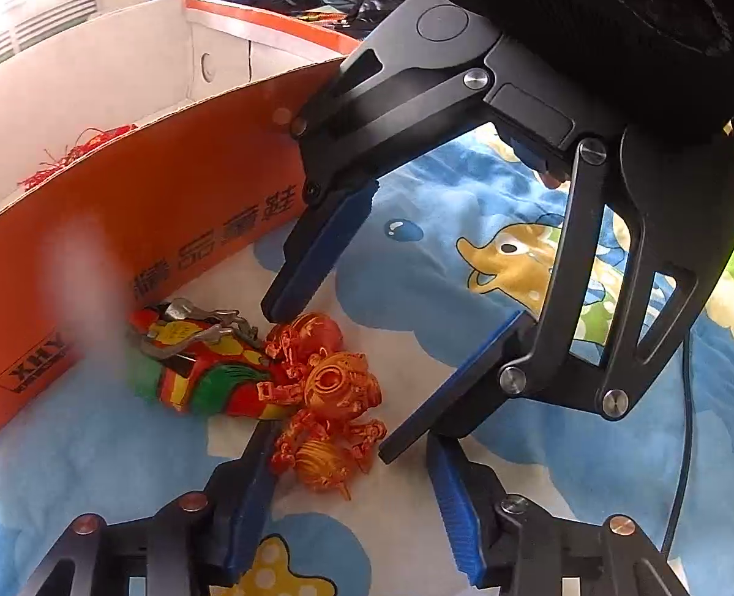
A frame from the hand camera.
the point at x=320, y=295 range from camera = 0.16 meters.
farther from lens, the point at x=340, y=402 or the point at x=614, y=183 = The point at x=340, y=402.
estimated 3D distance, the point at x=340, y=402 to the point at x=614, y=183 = 0.10 meters.
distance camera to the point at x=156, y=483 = 0.10 meters.
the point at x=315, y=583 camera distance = 0.09 meters.
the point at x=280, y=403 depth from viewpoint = 0.12 meters.
